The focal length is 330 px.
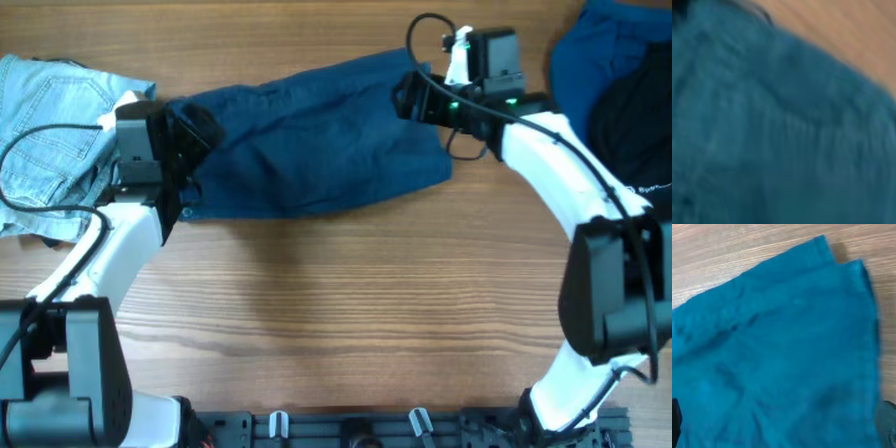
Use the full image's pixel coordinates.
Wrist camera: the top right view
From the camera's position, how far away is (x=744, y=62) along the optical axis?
21.7cm

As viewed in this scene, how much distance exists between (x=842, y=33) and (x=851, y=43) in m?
0.012

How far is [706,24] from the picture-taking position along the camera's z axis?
20.7 centimetres

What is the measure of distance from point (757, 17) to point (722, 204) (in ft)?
0.417

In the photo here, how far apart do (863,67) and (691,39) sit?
14.6 centimetres

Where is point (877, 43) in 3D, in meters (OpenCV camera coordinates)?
(0.084, -0.062, 0.290)

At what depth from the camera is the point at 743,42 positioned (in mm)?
219

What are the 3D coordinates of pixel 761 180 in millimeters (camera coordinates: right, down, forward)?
(-14, 43, 209)

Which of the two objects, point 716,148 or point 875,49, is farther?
point 875,49

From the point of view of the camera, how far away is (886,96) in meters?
0.284

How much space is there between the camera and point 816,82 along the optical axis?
246 millimetres

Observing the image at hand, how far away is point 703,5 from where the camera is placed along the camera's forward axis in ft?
0.683

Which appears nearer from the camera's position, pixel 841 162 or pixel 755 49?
pixel 755 49

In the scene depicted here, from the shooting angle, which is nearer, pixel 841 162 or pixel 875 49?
pixel 841 162

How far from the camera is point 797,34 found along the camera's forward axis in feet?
0.801

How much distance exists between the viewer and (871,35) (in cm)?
28.8

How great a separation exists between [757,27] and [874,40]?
0.385 feet
